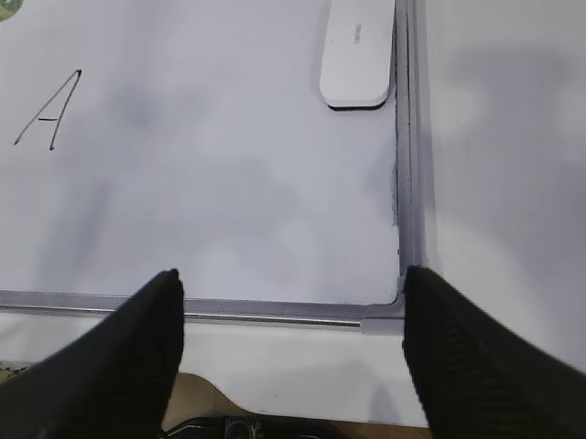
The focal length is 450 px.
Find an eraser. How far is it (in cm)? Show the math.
Pixel: (358, 52)
Endpoints: (322, 52), (391, 56)
Apparent size = sqrt((391 - 322)^2 + (56 - 52)^2) = 69 px
True size ≈ 6.2 cm
Distance from the camera = focal length * true size / apparent size = 450 * 6.2 / 69 = 40.4 cm
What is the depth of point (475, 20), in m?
0.442
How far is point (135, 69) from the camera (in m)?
0.506
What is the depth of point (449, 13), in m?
0.453
